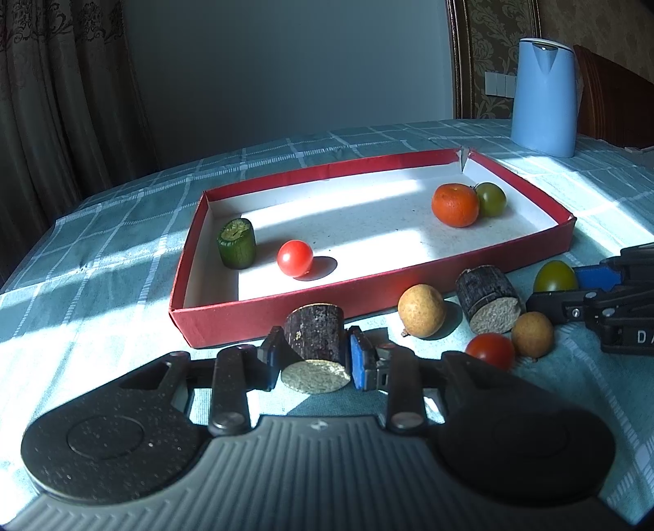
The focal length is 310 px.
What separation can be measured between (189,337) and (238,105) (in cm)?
112.5

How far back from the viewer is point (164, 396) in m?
0.065

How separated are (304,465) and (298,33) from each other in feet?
3.966

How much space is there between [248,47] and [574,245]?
116.9cm

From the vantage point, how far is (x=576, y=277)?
0.493ft

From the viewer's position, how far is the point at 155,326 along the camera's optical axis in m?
0.197

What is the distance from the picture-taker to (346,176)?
0.330 m

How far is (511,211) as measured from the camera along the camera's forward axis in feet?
0.885

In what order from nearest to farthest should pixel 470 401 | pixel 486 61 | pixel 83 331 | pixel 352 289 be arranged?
1. pixel 470 401
2. pixel 352 289
3. pixel 83 331
4. pixel 486 61

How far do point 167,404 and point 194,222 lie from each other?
0.215 meters

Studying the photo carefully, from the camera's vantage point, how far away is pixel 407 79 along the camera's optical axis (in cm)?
96.8

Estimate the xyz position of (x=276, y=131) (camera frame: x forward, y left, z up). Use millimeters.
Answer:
(1121, 168, 502)

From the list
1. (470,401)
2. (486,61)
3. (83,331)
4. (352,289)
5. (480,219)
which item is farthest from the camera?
(486,61)

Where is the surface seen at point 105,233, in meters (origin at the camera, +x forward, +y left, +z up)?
(0.348, 0.297, 0.036)

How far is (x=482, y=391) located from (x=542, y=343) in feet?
0.322

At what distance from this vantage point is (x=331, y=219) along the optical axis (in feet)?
0.943

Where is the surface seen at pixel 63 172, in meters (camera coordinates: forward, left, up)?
(0.627, 0.744, 0.253)

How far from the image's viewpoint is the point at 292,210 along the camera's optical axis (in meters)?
0.313

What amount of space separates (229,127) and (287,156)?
791 mm

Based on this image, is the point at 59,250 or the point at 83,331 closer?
the point at 83,331

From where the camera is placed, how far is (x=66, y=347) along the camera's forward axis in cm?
18.0

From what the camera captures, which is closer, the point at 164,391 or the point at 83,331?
the point at 164,391

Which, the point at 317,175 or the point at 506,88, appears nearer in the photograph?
the point at 317,175
